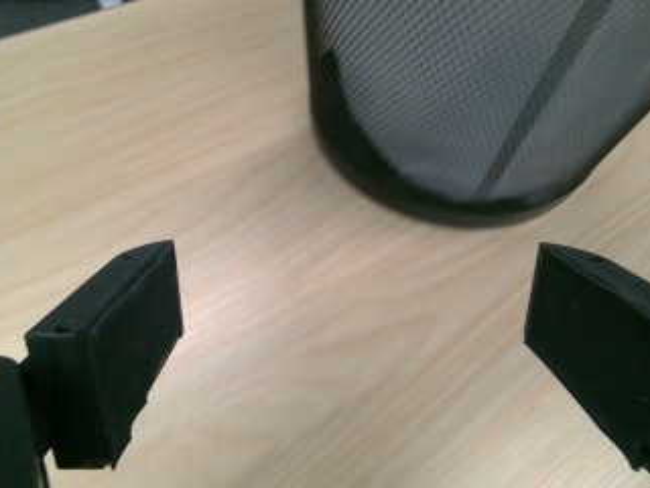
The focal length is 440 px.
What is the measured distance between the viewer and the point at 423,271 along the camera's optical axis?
0.240 meters

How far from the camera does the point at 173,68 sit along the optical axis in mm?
326

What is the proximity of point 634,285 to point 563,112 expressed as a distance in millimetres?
138

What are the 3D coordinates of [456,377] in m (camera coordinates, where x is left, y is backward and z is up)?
(-0.062, -0.210, -0.063)

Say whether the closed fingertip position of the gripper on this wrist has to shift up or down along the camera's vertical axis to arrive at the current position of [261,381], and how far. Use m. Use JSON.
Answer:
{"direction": "down", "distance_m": 0.056}

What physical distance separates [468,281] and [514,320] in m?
0.030

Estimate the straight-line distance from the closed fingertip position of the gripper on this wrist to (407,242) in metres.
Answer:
0.141

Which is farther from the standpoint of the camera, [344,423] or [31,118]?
[31,118]

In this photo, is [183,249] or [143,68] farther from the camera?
[143,68]

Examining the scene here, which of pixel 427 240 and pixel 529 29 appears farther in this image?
pixel 427 240

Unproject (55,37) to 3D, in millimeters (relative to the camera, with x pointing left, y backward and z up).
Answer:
(214, -343, 164)

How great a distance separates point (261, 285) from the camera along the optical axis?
0.754 feet

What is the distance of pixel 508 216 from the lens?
253 mm

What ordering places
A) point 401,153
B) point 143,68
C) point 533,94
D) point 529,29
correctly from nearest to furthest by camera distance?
point 529,29
point 533,94
point 401,153
point 143,68

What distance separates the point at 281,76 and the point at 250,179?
4.06 inches

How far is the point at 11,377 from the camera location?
6.1cm

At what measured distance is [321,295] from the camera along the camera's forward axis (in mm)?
228

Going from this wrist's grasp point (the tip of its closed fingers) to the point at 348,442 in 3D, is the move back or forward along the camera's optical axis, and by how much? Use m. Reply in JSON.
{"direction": "forward", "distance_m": 0.078}

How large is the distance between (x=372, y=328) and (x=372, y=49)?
0.422 feet

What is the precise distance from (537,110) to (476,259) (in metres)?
0.087

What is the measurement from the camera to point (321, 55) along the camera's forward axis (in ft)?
0.685

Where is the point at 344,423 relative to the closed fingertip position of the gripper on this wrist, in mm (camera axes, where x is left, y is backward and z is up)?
(-2, -82, -72)

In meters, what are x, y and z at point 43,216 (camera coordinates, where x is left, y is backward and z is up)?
(0.161, -0.247, 0.016)

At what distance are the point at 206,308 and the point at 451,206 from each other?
14.3cm

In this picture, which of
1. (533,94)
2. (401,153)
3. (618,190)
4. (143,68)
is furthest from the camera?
(143,68)

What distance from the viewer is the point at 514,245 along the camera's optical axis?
252 millimetres

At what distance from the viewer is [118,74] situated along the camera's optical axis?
32.0 centimetres
